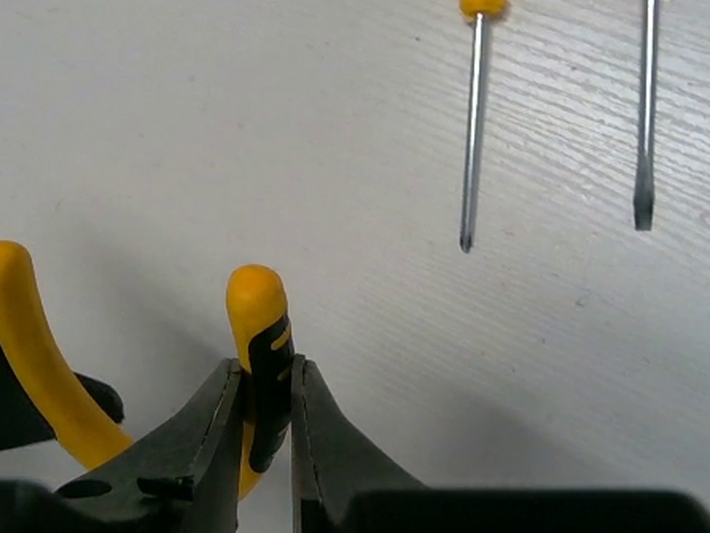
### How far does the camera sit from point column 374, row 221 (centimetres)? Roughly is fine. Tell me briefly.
Point column 374, row 221 sits about 29 cm away.

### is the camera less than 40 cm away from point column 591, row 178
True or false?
True.

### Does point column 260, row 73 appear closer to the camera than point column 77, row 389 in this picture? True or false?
False.

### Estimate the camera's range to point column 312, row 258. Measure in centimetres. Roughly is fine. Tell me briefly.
30 cm.

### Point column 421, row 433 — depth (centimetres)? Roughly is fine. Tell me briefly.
Roughly 28 cm.

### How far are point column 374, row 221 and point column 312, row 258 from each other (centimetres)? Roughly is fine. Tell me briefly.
They're about 4 cm apart.

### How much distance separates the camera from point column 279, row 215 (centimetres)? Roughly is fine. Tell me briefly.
It's roughly 31 cm from the lens.

